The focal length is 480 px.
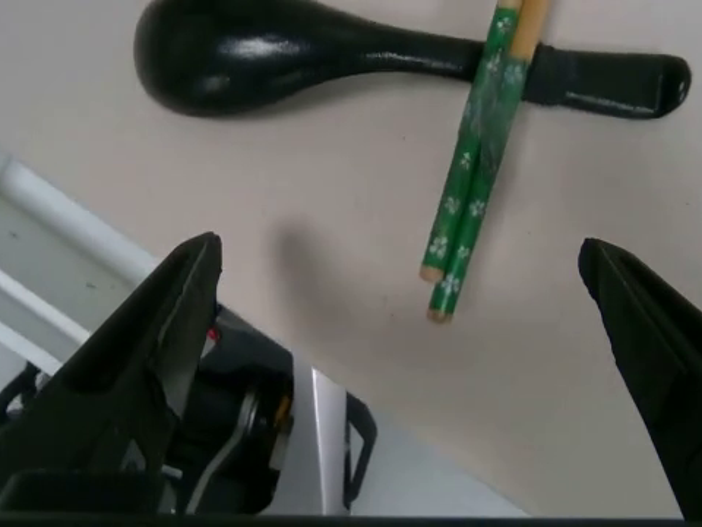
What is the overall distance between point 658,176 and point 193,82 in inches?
7.15

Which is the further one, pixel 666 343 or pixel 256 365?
pixel 256 365

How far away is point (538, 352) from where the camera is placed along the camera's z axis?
196mm

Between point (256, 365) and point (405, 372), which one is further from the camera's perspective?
point (256, 365)

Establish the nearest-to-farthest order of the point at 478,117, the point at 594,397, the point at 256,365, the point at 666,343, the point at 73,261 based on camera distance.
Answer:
the point at 666,343 < the point at 478,117 < the point at 594,397 < the point at 73,261 < the point at 256,365

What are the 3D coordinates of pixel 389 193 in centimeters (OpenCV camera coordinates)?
(1.6, -2.8, 19.1)

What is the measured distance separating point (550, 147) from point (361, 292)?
0.096 m

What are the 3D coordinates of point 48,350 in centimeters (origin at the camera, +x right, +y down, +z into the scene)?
(-28.1, 8.1, 45.3)

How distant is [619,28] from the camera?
18.4 centimetres

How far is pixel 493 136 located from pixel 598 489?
0.157 meters

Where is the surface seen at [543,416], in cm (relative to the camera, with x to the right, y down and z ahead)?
(8.1, 6.5, 19.8)

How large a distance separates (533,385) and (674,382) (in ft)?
0.372

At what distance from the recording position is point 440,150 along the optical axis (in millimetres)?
190

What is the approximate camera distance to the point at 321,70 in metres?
0.165

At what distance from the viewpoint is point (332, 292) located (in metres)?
0.194

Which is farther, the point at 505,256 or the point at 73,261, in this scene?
the point at 73,261

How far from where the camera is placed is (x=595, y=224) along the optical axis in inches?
7.53

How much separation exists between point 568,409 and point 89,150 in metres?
0.221

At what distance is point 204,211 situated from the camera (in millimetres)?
192

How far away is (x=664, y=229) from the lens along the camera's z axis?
7.43 inches

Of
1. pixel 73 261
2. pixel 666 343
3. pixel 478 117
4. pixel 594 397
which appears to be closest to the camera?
pixel 666 343

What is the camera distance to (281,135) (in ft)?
0.622

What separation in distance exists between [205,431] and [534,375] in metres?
0.741
